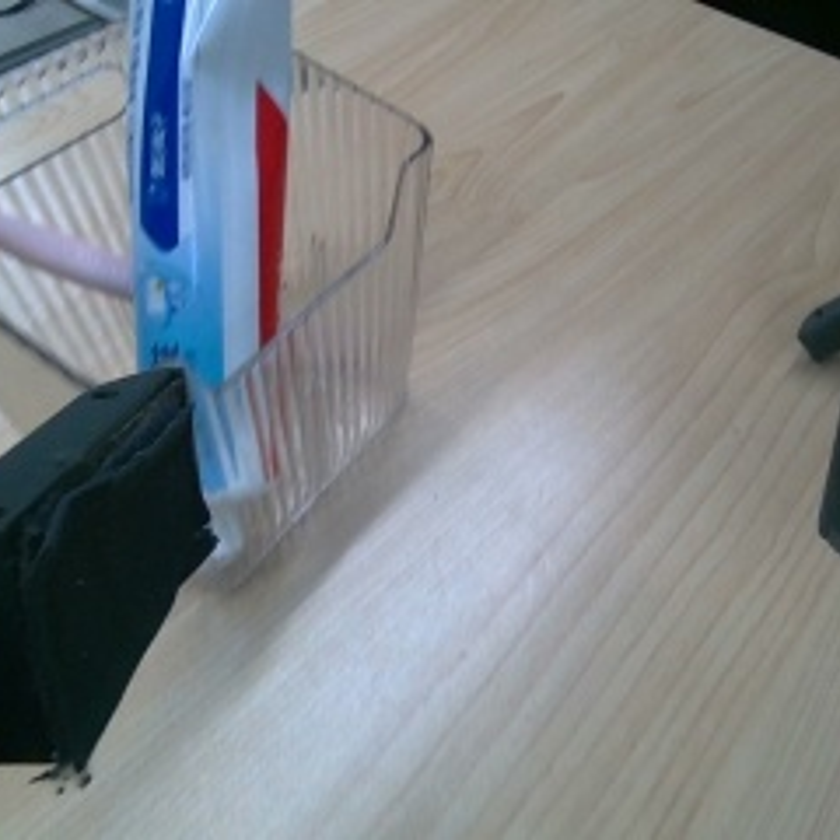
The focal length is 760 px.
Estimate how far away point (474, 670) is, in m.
0.222
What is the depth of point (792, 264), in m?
0.335
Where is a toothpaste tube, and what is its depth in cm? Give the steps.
Location: (211, 43)
Edges: (138, 278), (278, 278)
Size in the image = 278 − 138 = 140 px
True size ≈ 3.6 cm
Distance = focal length × true size ÷ size in the image = 760 × 3.6 ÷ 140 = 19.5 cm
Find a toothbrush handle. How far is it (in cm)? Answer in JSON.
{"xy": [50, 250], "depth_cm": 20.1}
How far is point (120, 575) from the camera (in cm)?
8.0
